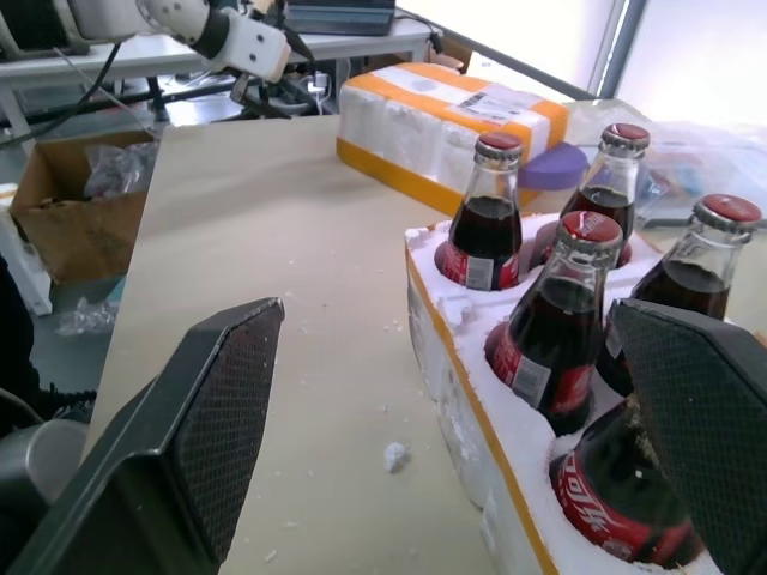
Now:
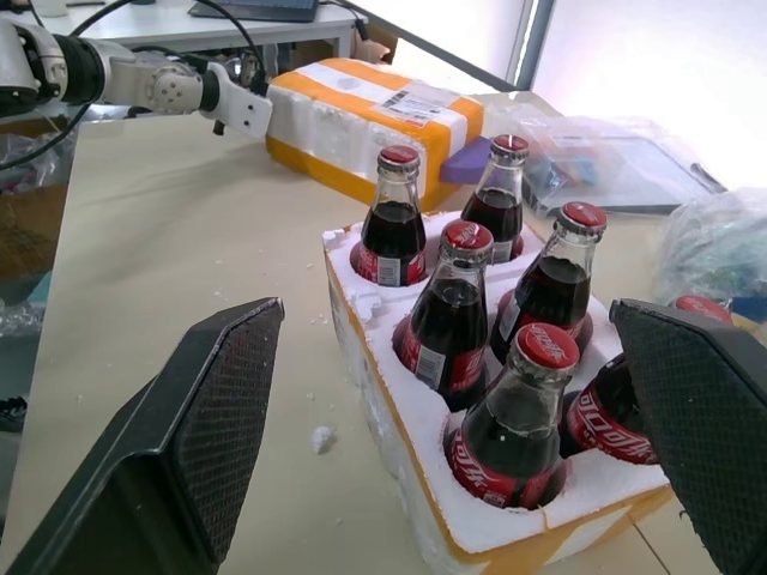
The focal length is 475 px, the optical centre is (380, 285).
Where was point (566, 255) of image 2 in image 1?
[698, 260]
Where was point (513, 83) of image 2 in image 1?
[596, 93]
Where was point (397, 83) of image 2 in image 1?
[475, 85]
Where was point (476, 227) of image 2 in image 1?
[600, 217]
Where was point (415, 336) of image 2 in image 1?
[514, 344]
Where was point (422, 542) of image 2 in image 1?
out of view
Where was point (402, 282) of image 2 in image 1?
[493, 286]
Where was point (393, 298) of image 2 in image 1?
[485, 303]
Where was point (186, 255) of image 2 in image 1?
[258, 255]
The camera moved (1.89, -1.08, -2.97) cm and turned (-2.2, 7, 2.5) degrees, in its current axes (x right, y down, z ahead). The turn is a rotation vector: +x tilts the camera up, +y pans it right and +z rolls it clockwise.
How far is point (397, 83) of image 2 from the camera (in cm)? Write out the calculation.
Match in image 1: (475, 85)
Lens distortion: small
Without the rotation = (475, 85) rotated by (2.2, -7, -2.5) degrees = (408, 64)
Disparity in y = 64 − 83 = -19 px
Pixels from centre = 64 − 285 = -221 px
Depth = (focal length × move down − pixels from centre × move ahead) ÷ disparity = (475 × (-1.08) − (-221) × (-2.97)) ÷ (-19) = (-513 − 656.37) ÷ (-19) = -1169.37 ÷ (-19) = 61.5 cm
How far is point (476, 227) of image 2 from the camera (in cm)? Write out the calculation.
Match in image 1: (600, 217)
Lens distortion: small
Without the rotation = (600, 217) rotated by (2.2, -7, -2.5) degrees = (531, 194)
Disparity in x = 531 − 476 = 55 px
Pixels from centre = 531 − 380 = 151 px
Depth = (focal length × move right − pixels from centre × move ahead) ÷ disparity = (475 × 1.89 − 151 × (-2.97)) ÷ 55 = (897.75 − (-448.47)) ÷ 55 = 1346.22 ÷ 55 = 24.5 cm
